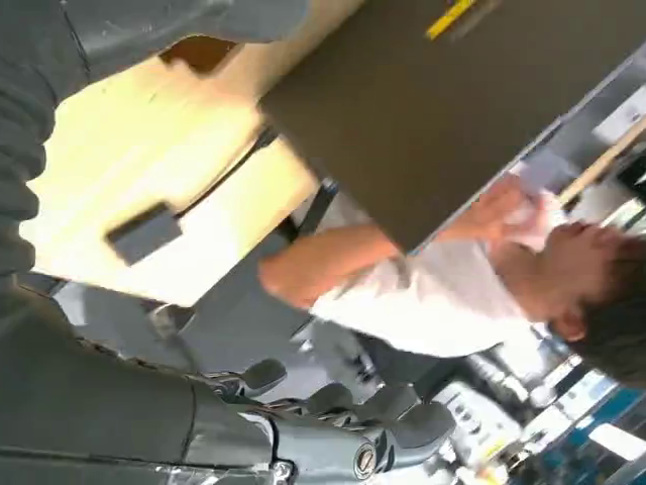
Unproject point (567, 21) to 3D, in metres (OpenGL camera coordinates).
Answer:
(0.170, 0.153, -0.296)

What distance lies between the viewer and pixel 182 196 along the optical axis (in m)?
0.50

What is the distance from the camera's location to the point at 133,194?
17.60 inches

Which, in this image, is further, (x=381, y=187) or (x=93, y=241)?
(x=93, y=241)

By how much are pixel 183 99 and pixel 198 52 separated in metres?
0.18

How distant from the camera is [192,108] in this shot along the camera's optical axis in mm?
412

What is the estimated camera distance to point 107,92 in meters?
0.35

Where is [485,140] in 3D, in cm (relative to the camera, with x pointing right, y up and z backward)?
(10.7, 6.7, -28.6)

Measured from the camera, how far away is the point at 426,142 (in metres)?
0.31

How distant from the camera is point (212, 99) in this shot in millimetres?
418

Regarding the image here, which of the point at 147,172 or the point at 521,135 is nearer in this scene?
the point at 521,135

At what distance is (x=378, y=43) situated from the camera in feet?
1.27

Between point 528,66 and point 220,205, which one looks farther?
point 220,205

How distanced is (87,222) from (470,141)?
0.37m

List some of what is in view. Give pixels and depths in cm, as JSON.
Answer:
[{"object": "sensor", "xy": [143, 232], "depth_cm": 47.2}]

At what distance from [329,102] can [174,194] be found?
0.687ft

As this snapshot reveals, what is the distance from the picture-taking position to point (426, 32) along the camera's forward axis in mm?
362

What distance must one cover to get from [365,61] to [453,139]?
13.3 cm
